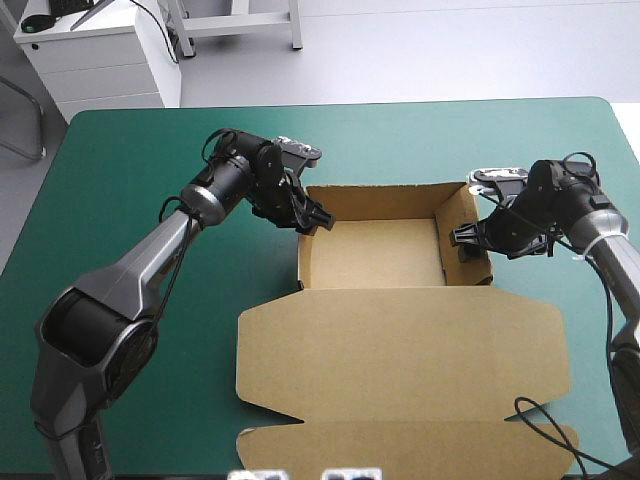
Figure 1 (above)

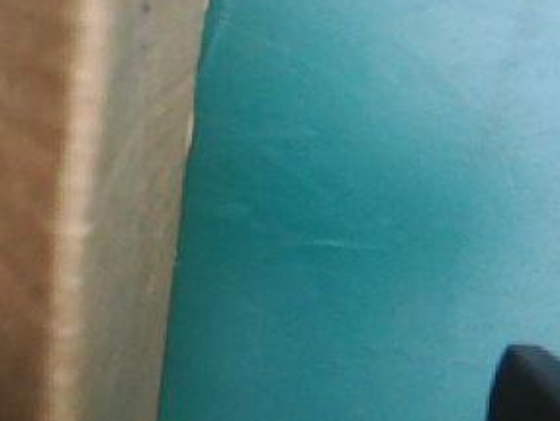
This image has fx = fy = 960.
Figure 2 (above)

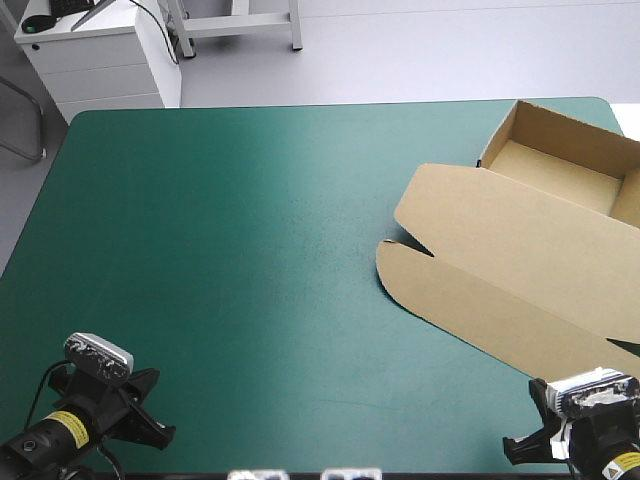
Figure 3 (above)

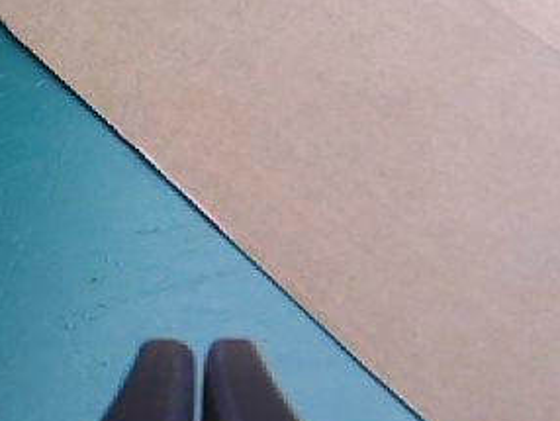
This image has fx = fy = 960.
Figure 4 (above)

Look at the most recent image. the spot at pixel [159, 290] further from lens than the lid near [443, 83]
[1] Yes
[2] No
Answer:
2
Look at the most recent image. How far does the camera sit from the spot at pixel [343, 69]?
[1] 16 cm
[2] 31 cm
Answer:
2
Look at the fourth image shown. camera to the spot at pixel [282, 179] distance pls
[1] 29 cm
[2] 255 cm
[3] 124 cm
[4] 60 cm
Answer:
1
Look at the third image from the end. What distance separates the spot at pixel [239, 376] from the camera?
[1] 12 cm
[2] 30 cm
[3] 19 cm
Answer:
3
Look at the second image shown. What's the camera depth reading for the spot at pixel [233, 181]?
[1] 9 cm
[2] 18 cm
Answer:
2
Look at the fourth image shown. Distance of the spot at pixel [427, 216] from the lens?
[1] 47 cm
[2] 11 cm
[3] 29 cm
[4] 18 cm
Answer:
3
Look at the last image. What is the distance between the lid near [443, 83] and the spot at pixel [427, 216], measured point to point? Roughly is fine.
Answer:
5 cm.
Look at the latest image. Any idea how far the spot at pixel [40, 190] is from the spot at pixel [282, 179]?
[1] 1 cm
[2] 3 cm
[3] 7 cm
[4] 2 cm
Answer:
3
